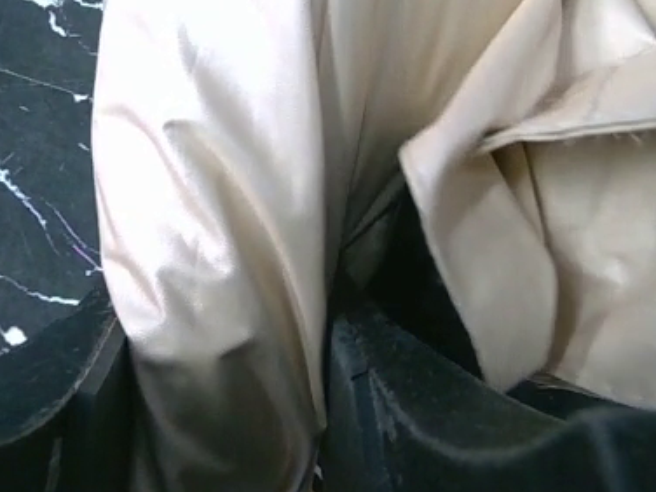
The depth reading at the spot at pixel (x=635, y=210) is ten centimetres.
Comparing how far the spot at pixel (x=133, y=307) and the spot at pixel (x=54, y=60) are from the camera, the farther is the spot at pixel (x=54, y=60).
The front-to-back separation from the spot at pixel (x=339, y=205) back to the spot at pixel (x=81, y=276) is nine centimetres.
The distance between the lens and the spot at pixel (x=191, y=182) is nine centimetres.
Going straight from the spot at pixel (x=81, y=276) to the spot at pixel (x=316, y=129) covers twelve centimetres.
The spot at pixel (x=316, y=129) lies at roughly nine centimetres from the camera.
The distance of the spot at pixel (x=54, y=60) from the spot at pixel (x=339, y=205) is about twelve centimetres.
